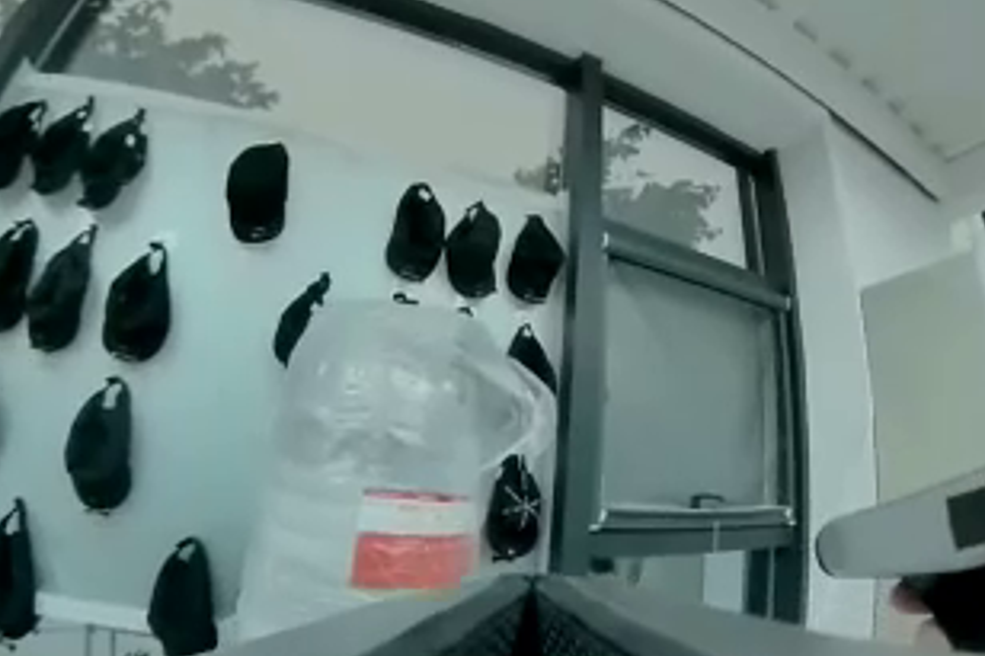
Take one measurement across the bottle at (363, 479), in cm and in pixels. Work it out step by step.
Physical size ≈ 23.7 cm
Opposite edges: (272, 460), (485, 506)
Apparent size = √((485 - 272)² + (506 - 460)²) = 218 px
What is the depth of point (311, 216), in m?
1.116
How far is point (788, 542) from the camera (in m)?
1.449
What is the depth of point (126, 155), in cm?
90.8
